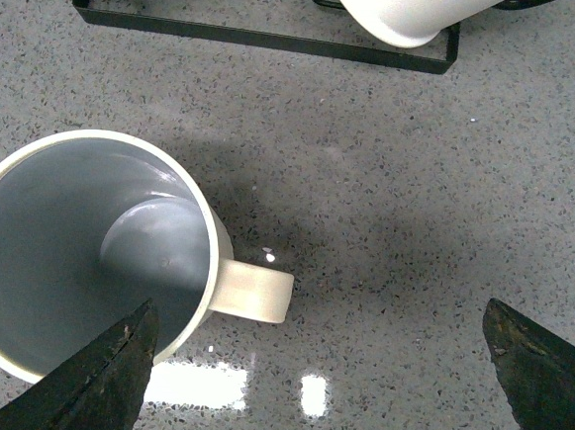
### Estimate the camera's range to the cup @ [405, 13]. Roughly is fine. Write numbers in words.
Fifteen centimetres.

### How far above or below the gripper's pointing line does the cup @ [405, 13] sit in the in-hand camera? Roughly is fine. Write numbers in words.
Up: six centimetres.

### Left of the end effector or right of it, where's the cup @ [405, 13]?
Right.

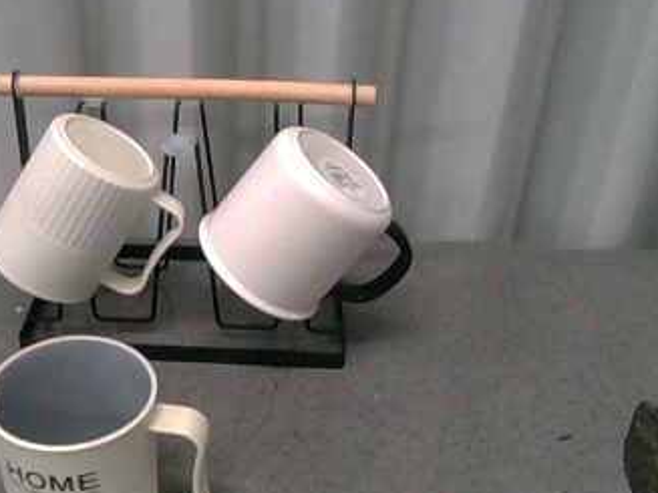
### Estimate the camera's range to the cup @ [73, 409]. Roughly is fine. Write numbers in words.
Forty-four centimetres.

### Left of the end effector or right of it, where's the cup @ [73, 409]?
Left.

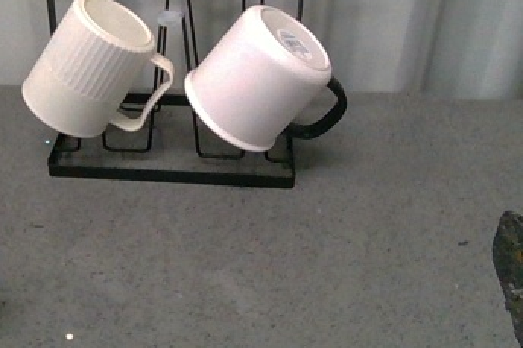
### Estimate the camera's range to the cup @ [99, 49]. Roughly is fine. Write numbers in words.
Forty-seven centimetres.

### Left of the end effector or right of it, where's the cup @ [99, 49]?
Left.

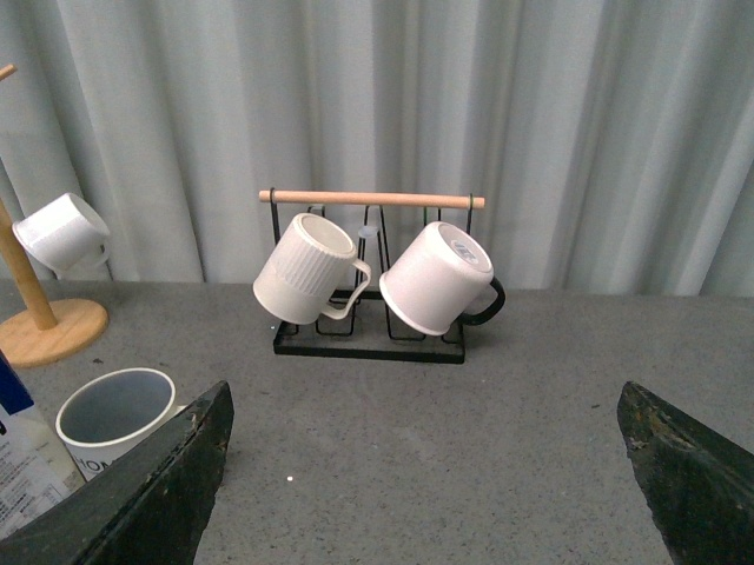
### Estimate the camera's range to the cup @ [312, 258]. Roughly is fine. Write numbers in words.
Forty-seven centimetres.

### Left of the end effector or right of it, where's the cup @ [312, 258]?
Left.

